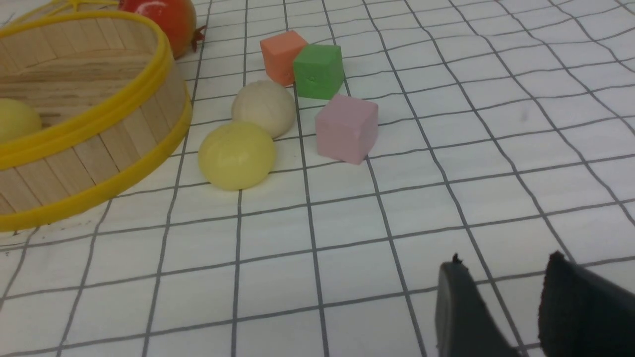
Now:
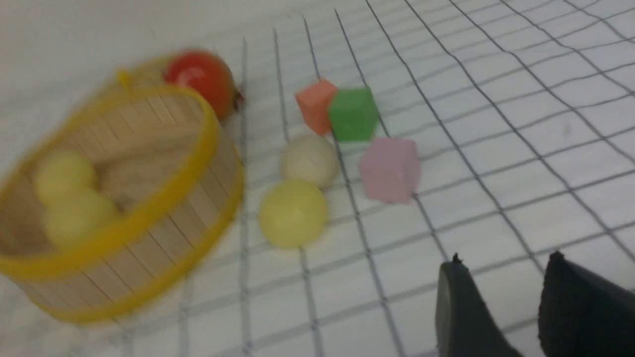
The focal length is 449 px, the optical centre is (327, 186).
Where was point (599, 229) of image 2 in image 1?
[536, 212]
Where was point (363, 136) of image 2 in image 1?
[325, 94]
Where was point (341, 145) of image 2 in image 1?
[301, 98]
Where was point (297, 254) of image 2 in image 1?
[236, 196]
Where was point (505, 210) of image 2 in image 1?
[450, 183]
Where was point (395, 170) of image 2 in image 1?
[350, 126]
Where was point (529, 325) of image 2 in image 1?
hidden
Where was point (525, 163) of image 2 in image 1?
[478, 142]
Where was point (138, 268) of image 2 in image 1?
[57, 186]
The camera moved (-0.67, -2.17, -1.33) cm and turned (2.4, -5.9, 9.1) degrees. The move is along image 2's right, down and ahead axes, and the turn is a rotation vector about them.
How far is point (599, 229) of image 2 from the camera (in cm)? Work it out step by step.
Match in image 1: (536, 212)
Lens distortion: small
Without the rotation = (536, 212) rotated by (-2.4, 5.9, -9.1) degrees = (599, 194)
Disparity in y = 194 - 229 = -35 px
Pixels from centre = 194 - 186 = 8 px
Depth = (focal length * move down - pixels from centre * move ahead) / disparity = (449 * (-2.17) - 8 * (-1.33)) / (-35) = (-974.33 - (-10.64)) / (-35) = -963.69 / (-35) = 27.5 cm
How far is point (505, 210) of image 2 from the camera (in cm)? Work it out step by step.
Match in image 1: (450, 183)
Lens distortion: small
Without the rotation = (450, 183) rotated by (-2.4, 5.9, -9.1) degrees = (500, 178)
Disparity in y = 178 - 210 = -32 px
Pixels from centre = 178 - 186 = -8 px
Depth = (focal length * move down - pixels from centre * move ahead) / disparity = (449 * (-2.17) - (-8) * (-1.33)) / (-32) = (-974.33 - 10.64) / (-32) = -984.97 / (-32) = 30.8 cm
